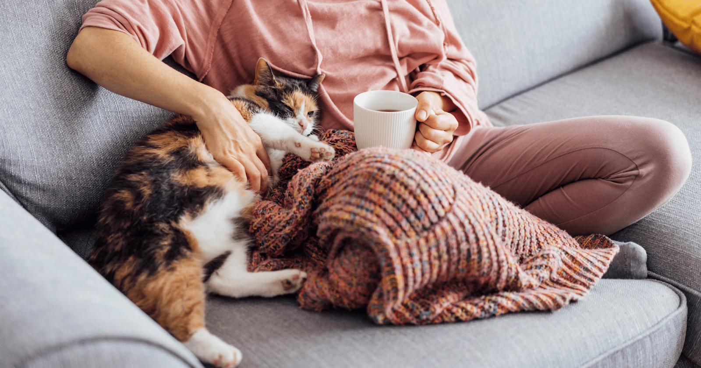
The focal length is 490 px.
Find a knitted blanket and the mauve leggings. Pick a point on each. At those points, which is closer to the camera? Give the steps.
Knitted blanket: at (415, 240), depth ≈ 51.9 cm
Mauve leggings: at (580, 169), depth ≈ 77.8 cm
Depths: 51.9 < 77.8
Closer: knitted blanket
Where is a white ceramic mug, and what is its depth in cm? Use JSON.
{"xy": [384, 119], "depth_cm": 63.2}
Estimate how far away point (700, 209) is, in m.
0.794
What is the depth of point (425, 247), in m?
0.521
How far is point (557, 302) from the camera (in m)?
0.592
